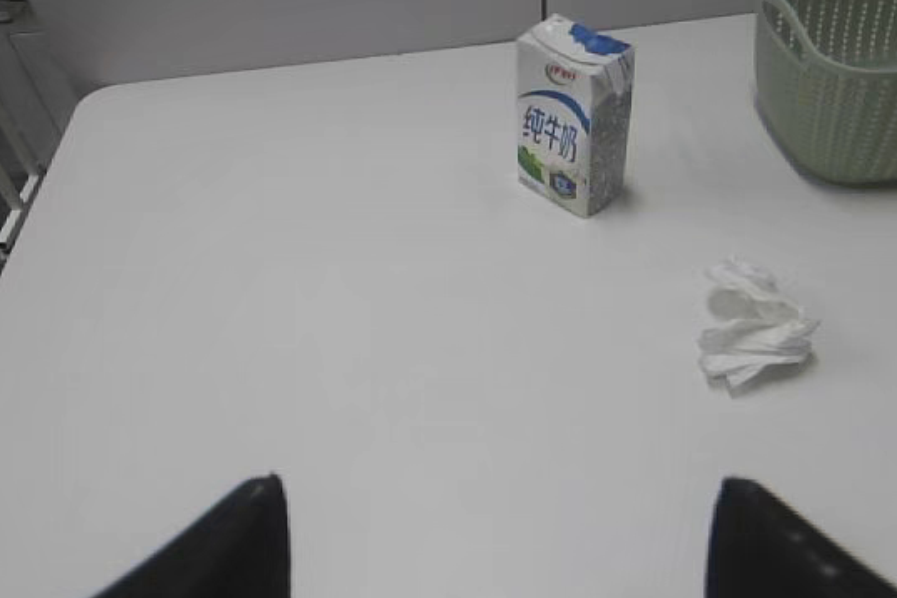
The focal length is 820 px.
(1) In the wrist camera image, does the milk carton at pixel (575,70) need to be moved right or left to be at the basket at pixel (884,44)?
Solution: Right.
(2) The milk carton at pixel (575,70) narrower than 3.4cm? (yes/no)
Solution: No.
